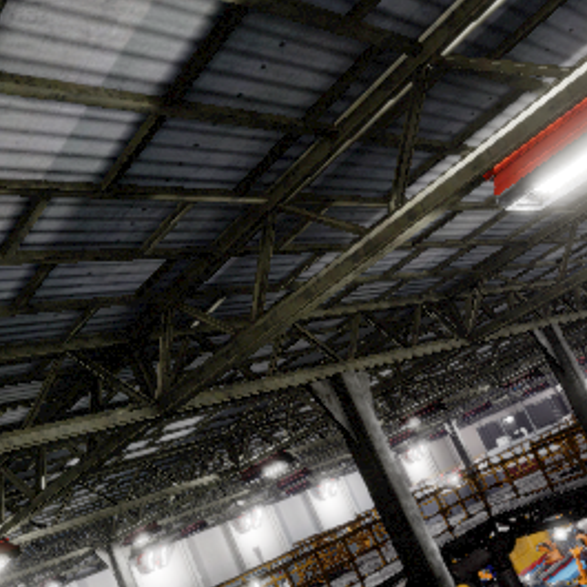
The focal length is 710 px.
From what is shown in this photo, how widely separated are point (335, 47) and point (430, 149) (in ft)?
8.10

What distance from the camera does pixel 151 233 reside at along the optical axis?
6.70 metres

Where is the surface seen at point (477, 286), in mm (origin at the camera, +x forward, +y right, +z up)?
(14992, 3693, 4)

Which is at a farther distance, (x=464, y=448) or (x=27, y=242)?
(x=464, y=448)

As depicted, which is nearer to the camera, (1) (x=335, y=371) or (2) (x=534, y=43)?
(2) (x=534, y=43)

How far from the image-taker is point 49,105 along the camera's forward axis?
15.0 feet

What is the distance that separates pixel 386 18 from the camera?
5427mm

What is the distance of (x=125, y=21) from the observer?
4.27 meters

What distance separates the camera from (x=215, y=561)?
42.9 m

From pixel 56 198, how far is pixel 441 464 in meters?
62.6

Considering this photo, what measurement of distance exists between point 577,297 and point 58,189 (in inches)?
644

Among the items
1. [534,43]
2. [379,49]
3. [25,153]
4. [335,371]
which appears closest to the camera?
[25,153]

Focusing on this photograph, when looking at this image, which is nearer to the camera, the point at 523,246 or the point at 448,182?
the point at 448,182

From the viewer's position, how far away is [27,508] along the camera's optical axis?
1085cm

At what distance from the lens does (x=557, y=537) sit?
2678 centimetres

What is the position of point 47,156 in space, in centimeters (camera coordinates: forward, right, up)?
(500, -172, 91)

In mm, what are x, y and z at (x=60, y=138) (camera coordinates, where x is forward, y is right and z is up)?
(4901, -1585, 1006)

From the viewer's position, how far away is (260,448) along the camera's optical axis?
25602mm

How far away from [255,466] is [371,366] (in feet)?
25.3

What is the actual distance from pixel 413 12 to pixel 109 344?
16.0 feet

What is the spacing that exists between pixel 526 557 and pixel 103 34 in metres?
34.4

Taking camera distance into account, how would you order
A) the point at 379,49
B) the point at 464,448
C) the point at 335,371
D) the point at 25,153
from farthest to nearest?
the point at 464,448 > the point at 335,371 > the point at 379,49 > the point at 25,153

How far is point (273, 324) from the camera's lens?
704cm
